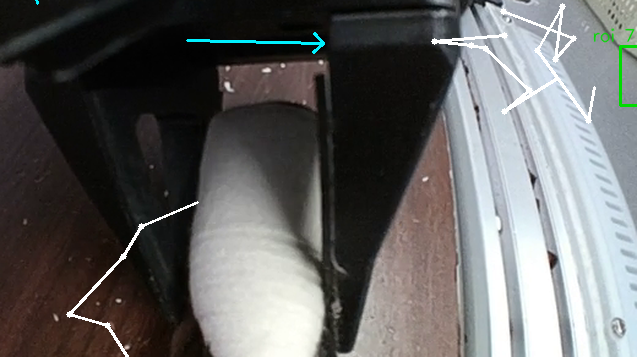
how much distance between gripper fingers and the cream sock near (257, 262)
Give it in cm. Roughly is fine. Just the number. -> 3
